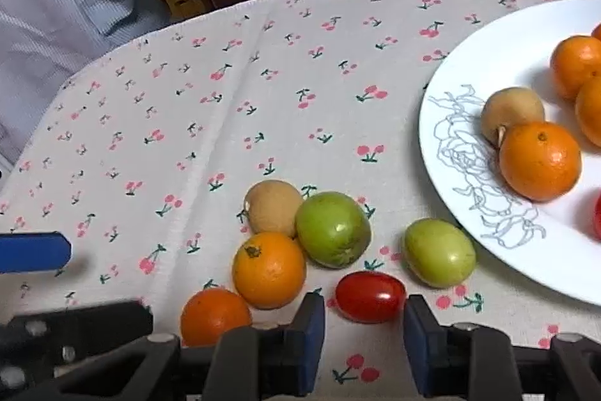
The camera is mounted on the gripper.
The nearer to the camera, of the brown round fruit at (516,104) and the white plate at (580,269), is the white plate.
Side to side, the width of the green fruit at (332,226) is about 2.8 centimetres.
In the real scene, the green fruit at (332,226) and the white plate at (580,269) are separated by 9.7 centimetres, point to point.
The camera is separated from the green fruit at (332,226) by 18.9 centimetres.
